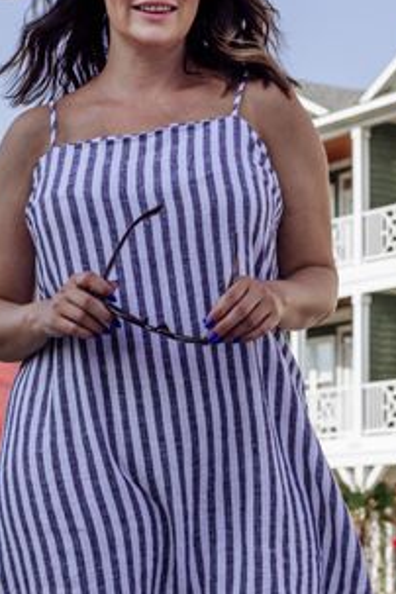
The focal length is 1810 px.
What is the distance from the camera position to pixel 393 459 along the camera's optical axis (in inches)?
1152

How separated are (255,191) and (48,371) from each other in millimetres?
435

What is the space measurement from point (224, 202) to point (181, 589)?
1.98 ft

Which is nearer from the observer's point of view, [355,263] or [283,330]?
[283,330]

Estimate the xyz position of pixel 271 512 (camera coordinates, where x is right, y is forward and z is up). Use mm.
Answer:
(113, 2783, -332)

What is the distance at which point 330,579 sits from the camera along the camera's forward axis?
9.51 feet

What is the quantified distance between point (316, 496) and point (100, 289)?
0.53 metres

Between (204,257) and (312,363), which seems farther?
(312,363)

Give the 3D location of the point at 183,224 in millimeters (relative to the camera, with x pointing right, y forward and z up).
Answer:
(-23, 2826, 113)

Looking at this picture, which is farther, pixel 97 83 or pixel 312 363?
pixel 312 363

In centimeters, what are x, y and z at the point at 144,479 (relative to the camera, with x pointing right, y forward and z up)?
(-8, 278, -28)

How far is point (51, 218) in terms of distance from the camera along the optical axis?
2886 mm

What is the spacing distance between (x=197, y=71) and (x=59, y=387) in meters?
0.62

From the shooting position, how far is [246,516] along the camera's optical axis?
2.76 meters

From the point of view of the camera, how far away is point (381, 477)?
99.5 ft

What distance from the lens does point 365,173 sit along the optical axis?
31525 millimetres

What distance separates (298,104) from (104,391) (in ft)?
2.03

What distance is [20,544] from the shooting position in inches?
110

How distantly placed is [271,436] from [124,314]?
0.31 meters

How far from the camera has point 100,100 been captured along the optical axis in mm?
3032

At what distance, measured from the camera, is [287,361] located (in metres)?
2.93
